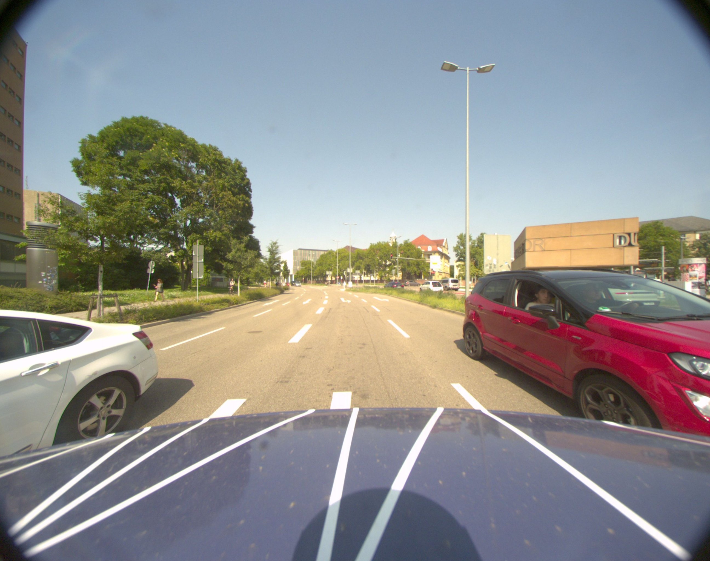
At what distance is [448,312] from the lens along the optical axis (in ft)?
37.4

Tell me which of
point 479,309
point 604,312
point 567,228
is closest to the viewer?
point 604,312

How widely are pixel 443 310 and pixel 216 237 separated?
75.7 feet

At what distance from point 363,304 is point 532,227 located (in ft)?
77.8

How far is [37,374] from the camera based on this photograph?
2.03m

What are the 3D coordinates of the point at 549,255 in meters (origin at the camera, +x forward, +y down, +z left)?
(27.60, -3.10, -21.42)

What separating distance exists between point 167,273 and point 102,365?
40.3 meters

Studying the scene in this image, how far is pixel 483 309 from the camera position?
14.1 feet

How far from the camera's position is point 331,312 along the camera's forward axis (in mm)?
13420

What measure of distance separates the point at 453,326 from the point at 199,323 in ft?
34.8

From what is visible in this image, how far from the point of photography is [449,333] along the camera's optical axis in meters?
7.57

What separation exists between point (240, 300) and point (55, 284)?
8808mm

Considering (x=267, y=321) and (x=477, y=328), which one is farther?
(x=267, y=321)

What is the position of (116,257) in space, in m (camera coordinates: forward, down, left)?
(8.47, -0.88, 8.17)

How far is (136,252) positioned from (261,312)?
6487mm

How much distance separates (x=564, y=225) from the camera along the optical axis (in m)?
26.9

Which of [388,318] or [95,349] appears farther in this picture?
[388,318]

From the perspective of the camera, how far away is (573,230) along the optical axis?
26.6m

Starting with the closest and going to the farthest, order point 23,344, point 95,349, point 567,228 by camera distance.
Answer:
point 23,344
point 95,349
point 567,228

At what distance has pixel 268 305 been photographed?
18663mm

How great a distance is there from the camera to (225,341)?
747cm

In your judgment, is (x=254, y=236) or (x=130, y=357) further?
(x=254, y=236)

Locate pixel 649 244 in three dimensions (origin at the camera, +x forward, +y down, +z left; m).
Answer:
(76.33, -11.87, -89.85)
